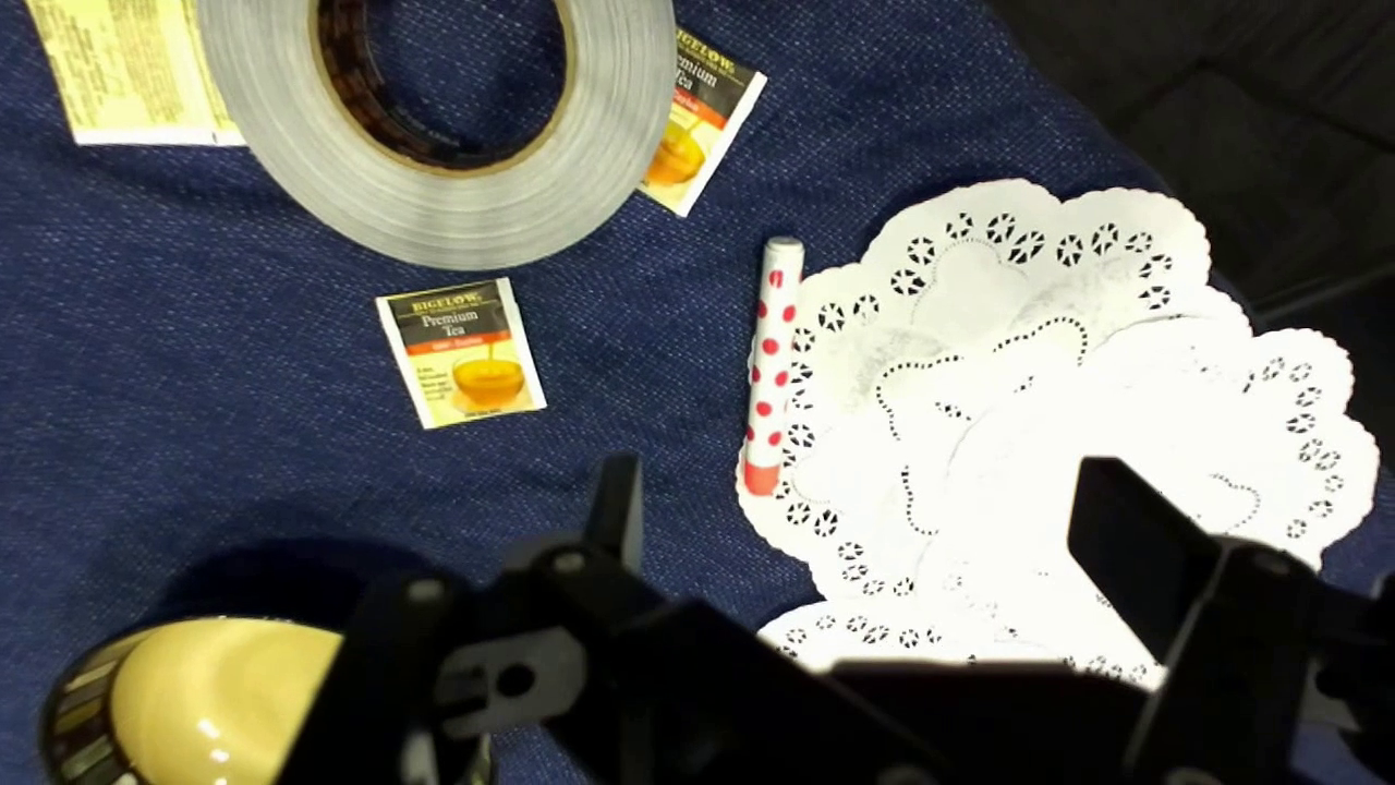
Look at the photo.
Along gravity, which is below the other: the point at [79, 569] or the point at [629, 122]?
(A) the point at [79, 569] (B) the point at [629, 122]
A

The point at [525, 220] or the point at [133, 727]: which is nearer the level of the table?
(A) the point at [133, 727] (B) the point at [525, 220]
A

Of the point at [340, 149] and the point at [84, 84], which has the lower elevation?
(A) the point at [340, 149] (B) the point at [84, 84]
B

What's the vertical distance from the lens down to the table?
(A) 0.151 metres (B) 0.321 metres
B

